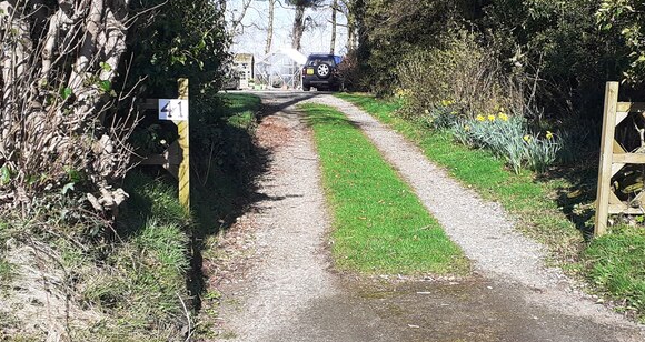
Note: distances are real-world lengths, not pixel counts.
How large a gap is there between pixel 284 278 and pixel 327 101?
873 inches

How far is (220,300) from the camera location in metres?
7.18

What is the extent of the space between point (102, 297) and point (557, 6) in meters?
9.92

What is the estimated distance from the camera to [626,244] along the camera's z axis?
304 inches

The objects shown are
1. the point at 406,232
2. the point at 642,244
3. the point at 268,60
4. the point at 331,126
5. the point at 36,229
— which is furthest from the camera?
the point at 268,60

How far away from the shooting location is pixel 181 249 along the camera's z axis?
7155 millimetres

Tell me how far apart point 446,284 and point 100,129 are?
144 inches

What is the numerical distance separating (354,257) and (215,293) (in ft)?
5.84

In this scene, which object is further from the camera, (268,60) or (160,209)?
(268,60)

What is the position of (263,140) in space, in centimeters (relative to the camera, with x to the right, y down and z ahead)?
(-142, -73, 1822)

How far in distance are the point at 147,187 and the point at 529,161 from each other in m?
7.40

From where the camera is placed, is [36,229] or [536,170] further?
[536,170]

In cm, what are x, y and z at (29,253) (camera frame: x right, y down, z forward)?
(-215, 62, 564)

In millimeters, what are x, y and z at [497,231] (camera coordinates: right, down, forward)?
(2370, 819, 9807)

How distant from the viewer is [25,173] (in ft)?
20.5

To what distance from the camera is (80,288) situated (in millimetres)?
5558

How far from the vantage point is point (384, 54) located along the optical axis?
28227mm

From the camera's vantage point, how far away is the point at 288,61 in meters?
50.8

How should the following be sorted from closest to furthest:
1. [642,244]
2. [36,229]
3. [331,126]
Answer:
1. [36,229]
2. [642,244]
3. [331,126]

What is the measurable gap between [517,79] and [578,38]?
177 inches

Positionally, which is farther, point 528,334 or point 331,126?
point 331,126

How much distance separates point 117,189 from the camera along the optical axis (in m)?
6.70

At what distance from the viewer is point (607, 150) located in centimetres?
817
